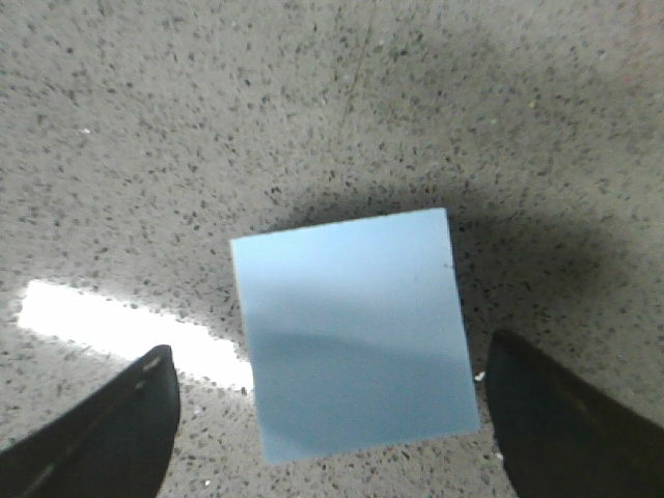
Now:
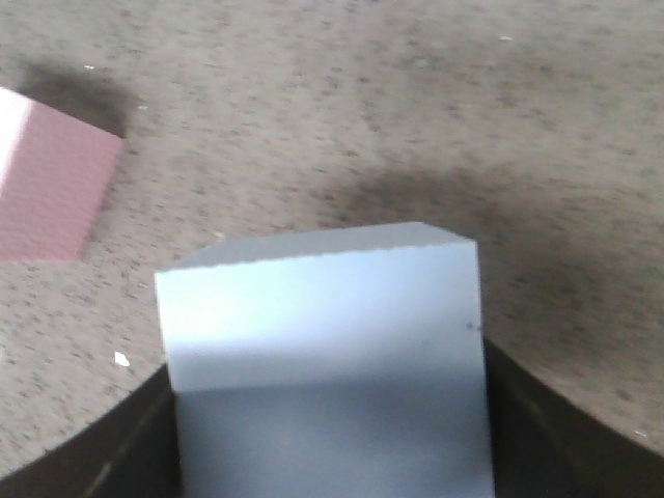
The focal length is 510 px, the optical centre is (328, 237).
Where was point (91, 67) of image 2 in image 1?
out of view
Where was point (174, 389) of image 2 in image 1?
on the gripper
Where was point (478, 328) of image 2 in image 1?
moved
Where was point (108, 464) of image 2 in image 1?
on the gripper
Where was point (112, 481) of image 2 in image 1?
on the gripper
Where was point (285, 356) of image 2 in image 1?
moved
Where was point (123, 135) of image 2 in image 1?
out of view
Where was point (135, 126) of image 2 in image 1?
out of view
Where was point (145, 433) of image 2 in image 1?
on the gripper
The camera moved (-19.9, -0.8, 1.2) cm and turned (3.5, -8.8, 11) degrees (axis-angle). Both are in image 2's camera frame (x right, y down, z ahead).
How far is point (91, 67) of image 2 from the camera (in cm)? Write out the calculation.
In image 1: out of view, so can't triangulate
Estimated depth ≈ 23.6 cm
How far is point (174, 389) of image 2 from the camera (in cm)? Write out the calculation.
In image 1: it moves with the camera, so can't triangulate
Estimated depth ≈ 9.2 cm
